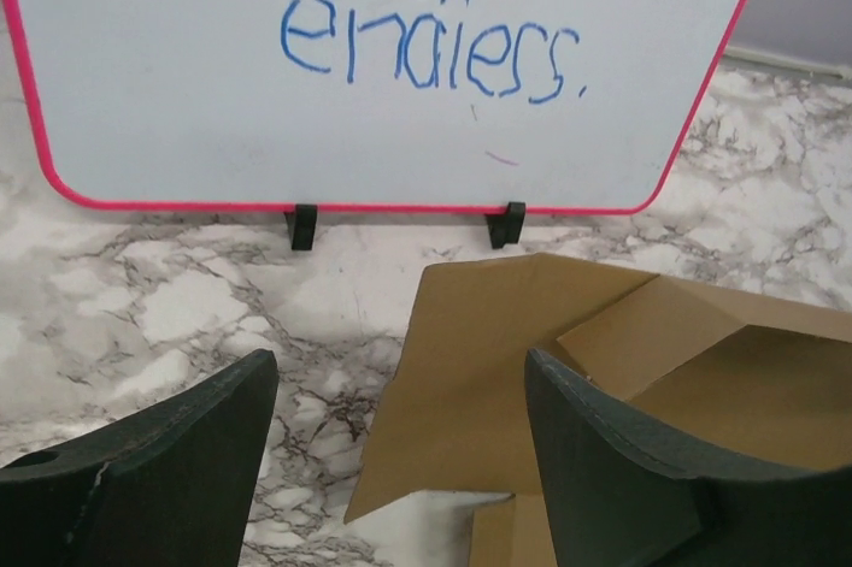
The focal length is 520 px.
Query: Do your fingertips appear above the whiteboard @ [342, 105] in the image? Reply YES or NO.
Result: NO.
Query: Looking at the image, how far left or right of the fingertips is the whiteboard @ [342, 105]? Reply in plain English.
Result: To be in line with the whiteboard, the fingertips should slide 1.5 inches to the left.
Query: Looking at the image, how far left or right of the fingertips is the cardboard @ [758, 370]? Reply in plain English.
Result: To be in line with the cardboard @ [758, 370], the fingertips should slide 8.1 inches to the right.
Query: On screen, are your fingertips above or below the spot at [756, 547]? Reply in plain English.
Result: The fingertips appear above the spot at [756, 547] in the picture.
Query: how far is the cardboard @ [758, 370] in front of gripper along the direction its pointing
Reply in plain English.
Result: Along the gripper's pointing direction, the cardboard @ [758, 370] lies ahead of the fingertips by 3.1 inches.
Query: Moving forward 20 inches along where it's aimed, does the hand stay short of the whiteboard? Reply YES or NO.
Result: NO
